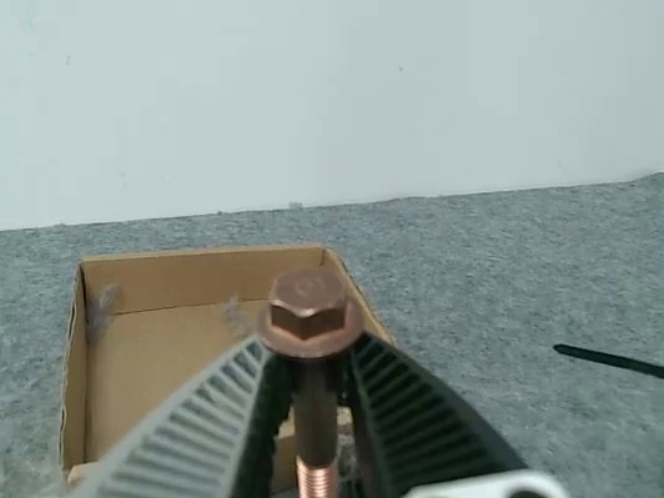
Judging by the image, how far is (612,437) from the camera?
14.36 inches

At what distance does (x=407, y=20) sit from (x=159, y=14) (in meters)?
0.222

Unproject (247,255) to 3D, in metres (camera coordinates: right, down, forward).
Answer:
(-0.062, 0.005, 0.421)

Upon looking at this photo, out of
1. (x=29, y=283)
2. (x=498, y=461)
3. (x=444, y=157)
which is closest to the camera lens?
(x=498, y=461)

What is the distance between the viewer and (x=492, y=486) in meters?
0.074

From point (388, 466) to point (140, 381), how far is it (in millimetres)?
324

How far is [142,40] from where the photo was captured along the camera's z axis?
18.58 inches

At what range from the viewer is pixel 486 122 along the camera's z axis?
61.6 centimetres

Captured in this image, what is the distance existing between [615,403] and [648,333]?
0.356 ft

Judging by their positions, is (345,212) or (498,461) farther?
(345,212)

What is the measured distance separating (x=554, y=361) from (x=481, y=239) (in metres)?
0.167

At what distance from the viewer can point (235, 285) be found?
43.4 cm

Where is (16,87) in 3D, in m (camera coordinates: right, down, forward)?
(-0.252, -0.129, 0.464)

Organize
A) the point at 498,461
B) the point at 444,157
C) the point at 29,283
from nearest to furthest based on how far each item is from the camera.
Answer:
the point at 498,461
the point at 29,283
the point at 444,157

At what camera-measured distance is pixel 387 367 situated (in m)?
0.106

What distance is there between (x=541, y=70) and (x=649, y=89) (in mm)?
169

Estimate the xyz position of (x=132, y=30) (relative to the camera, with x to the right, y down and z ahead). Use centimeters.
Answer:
(-16.2, -17.8, 46.7)

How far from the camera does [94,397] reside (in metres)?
0.357

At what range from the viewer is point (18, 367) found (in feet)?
1.217

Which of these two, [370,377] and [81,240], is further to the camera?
[81,240]

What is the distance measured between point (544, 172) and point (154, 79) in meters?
0.461

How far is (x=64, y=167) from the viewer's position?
1.664ft
